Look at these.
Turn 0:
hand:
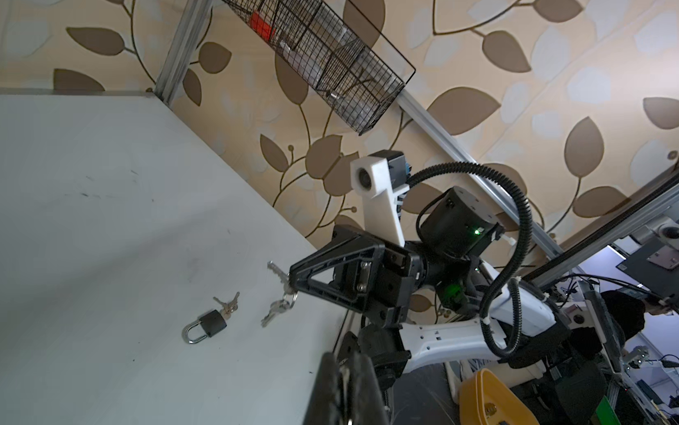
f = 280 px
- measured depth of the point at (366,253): 254 millimetres
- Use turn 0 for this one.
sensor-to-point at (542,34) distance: 526 millimetres
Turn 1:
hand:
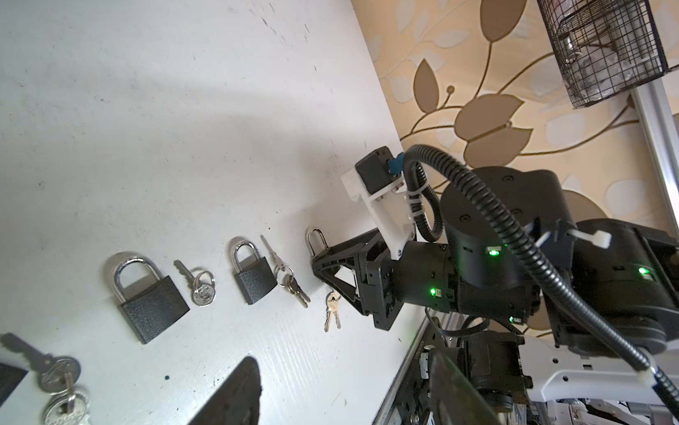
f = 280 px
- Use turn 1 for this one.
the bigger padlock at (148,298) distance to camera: 182 millimetres
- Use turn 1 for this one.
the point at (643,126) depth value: 454 millimetres
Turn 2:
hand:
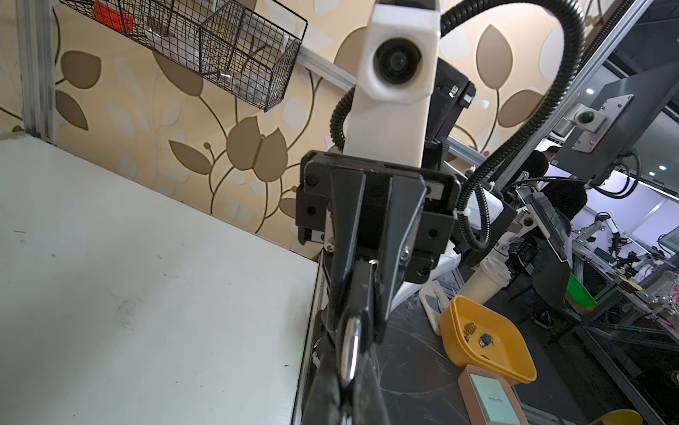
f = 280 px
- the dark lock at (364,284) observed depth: 109 millimetres
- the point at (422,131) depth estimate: 158 millimetres
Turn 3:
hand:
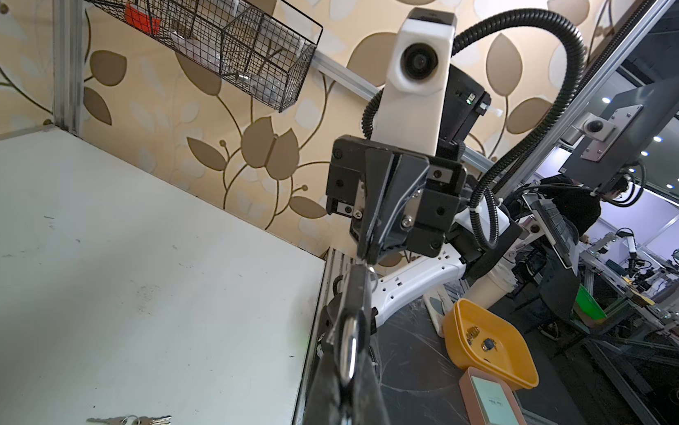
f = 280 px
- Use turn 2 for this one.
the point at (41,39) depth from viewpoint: 587 millimetres
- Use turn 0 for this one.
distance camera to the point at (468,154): 614 millimetres
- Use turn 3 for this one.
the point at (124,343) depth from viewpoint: 402 millimetres
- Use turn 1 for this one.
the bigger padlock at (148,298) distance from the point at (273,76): 275 millimetres
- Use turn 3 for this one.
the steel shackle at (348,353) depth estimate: 85 millimetres
